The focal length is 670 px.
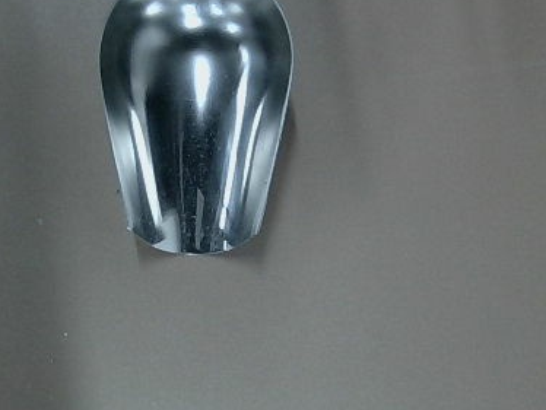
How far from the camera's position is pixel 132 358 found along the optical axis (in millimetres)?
359

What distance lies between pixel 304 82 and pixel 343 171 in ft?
0.18

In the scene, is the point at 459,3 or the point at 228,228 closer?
the point at 228,228

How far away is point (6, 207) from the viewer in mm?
356

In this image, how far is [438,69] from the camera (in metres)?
0.39

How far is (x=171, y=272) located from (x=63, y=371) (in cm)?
8.0

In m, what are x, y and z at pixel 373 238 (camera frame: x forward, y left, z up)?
(0.379, -0.054, -0.019)

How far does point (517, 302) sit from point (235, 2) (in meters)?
0.22

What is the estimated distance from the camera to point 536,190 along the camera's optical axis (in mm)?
390

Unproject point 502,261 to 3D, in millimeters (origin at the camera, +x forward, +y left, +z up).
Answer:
(386, -125, -32)

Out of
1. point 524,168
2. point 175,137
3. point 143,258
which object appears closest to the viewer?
point 175,137

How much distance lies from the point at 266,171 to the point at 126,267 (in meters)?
0.09

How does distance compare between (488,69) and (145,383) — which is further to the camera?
(488,69)

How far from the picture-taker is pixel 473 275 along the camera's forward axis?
38.3 centimetres

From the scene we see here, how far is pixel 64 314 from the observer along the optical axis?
356 millimetres

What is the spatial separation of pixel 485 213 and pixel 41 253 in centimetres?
24.4

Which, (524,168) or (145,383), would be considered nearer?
(145,383)

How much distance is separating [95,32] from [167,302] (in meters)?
0.15

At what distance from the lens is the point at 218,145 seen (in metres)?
0.34

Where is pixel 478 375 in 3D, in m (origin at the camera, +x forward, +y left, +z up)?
(0.381, -0.112, -0.094)

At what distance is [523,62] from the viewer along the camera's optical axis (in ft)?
1.29

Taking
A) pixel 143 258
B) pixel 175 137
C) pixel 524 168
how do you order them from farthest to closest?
pixel 524 168 > pixel 143 258 > pixel 175 137

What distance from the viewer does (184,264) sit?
366mm
